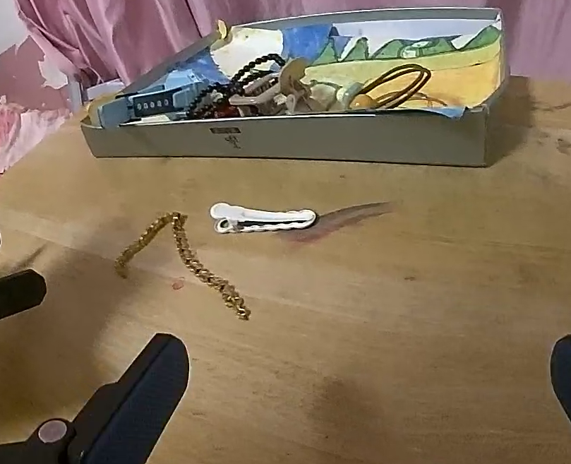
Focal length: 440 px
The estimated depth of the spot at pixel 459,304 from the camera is 16.5 cm.
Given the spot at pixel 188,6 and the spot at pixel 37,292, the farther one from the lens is the spot at pixel 188,6.
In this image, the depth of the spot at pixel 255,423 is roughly 15.1 cm.
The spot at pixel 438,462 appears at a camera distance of 12.0 cm.
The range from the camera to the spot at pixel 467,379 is 13.9 cm.
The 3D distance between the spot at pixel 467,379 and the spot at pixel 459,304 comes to 3.6 cm.
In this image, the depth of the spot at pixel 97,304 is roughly 22.7 cm.
